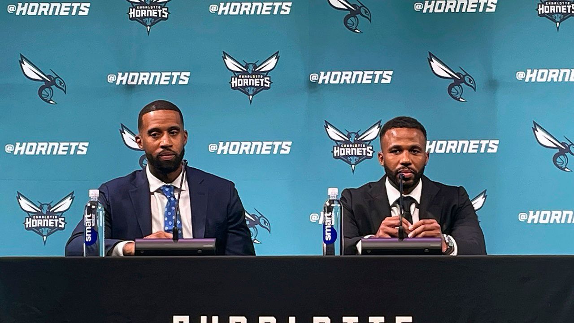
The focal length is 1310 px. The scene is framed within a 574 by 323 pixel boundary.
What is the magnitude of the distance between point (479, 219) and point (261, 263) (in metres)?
4.76

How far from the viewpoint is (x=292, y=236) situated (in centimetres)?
825

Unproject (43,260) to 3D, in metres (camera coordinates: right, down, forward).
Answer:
(-0.68, 0.27, 3.62)

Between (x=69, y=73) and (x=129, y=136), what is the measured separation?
0.57m

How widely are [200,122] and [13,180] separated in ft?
4.08

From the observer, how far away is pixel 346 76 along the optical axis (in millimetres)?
8344

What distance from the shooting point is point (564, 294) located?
3555mm

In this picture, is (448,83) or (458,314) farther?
(448,83)

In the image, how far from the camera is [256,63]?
27.5 feet

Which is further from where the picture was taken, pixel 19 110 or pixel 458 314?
pixel 19 110

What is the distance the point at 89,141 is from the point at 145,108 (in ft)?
7.83

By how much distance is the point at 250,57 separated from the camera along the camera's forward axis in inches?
331

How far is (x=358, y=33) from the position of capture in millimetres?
8383

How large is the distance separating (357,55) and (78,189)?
1974 mm

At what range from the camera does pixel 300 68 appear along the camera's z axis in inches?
328

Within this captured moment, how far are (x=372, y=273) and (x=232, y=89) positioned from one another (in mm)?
4904

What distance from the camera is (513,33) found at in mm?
8336

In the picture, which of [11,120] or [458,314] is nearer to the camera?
[458,314]

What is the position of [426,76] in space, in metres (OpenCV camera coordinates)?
(0.89, -0.54, 8.33)

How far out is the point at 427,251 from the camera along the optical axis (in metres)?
3.89

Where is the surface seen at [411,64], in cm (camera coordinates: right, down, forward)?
(80, -62, 836)

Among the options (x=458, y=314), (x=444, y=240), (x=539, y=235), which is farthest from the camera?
(x=539, y=235)

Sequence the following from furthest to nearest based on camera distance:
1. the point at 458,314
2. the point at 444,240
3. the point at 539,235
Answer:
the point at 539,235
the point at 444,240
the point at 458,314
